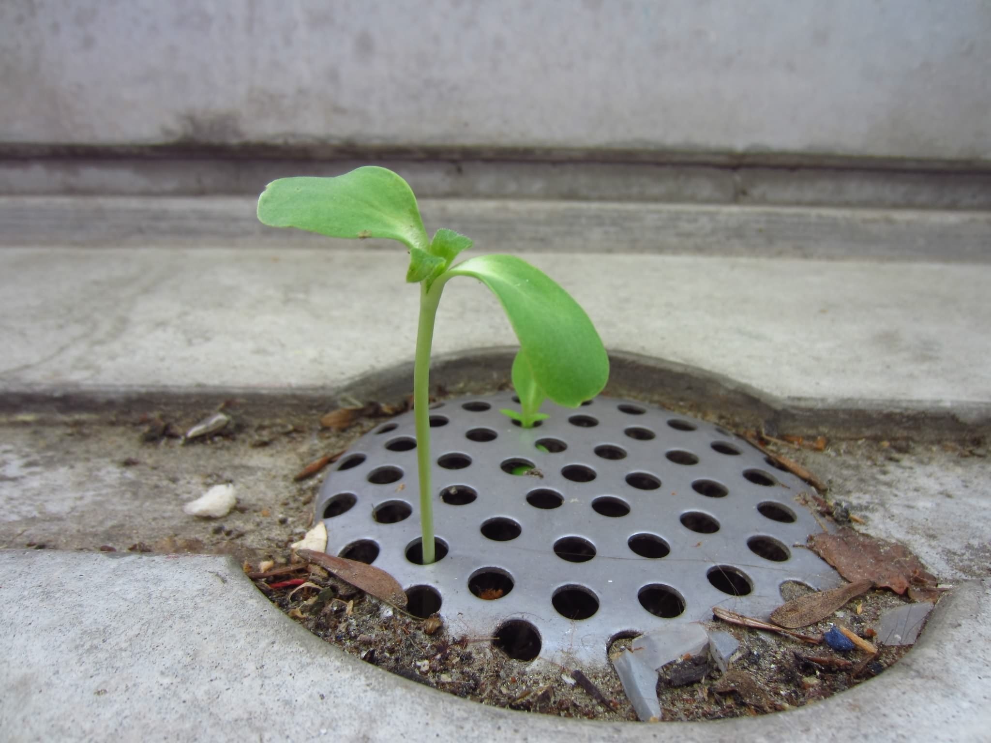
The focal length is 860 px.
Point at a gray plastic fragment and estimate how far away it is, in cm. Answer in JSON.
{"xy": [670, 644], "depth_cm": 15.3}
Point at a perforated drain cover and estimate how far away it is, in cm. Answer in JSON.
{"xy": [574, 523], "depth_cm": 18.3}
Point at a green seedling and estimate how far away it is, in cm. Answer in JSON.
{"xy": [510, 279], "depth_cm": 13.4}
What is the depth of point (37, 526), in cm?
18.5
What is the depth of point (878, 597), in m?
0.169
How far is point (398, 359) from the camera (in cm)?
25.0
